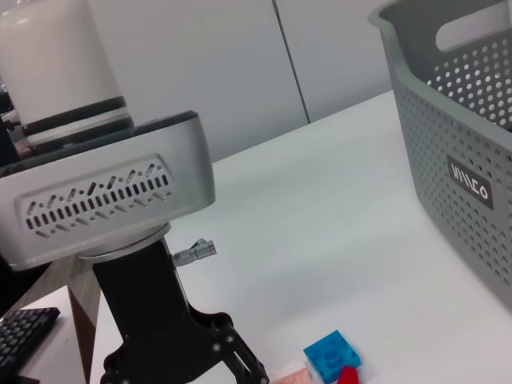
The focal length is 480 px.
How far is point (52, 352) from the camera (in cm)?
82.9
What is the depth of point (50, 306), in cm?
94.8
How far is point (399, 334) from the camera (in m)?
0.37
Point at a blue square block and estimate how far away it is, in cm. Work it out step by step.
Location: (331, 354)
Edge pixels: (314, 368), (349, 346)
Size in pixels = sqrt((349 - 314)**2 + (368 - 346)**2) = 41 px
Actual size ~ 3.1 cm
Depth = focal length * actual size / size in pixels = 480 * 3.1 / 41 = 36.3 cm
